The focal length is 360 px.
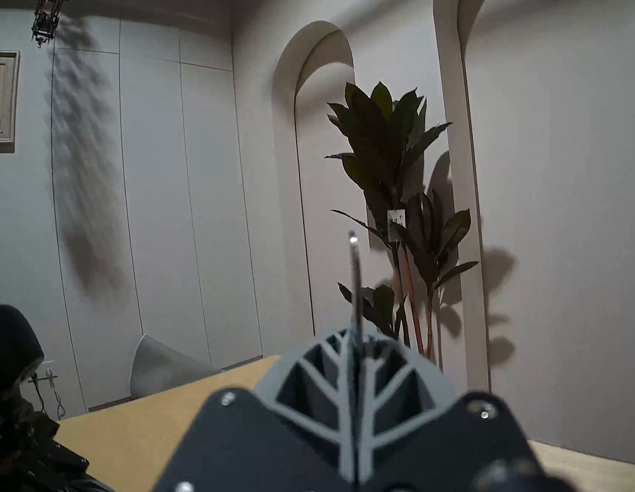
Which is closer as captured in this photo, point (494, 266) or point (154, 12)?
point (494, 266)

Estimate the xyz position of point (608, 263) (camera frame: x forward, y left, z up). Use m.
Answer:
(1.110, -1.025, -0.070)

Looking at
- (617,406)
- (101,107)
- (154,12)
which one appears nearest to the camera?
(617,406)

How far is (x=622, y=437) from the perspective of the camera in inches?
42.84

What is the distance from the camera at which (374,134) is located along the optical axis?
1300 mm

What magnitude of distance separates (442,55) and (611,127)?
0.71 m

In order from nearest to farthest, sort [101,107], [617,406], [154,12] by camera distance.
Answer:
1. [617,406]
2. [101,107]
3. [154,12]

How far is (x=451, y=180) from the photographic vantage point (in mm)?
1376

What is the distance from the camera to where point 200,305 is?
2532 mm

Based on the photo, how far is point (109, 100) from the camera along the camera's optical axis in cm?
215.7

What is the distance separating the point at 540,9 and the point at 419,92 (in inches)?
22.97

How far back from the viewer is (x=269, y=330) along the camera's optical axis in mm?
2673

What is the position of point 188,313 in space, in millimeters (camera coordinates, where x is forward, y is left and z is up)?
(2486, 878, -460)

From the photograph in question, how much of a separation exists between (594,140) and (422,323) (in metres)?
0.99

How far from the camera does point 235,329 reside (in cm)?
268.3

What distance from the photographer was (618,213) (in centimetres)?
106.8

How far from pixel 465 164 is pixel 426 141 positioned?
31.5cm

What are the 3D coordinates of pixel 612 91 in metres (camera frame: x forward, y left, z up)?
(1.026, -1.013, 0.534)

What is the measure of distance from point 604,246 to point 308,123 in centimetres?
186.3

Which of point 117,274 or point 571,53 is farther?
point 117,274

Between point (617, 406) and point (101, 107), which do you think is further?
point (101, 107)

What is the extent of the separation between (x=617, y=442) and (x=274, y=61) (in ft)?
8.79

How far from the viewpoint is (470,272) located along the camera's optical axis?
4.757 feet
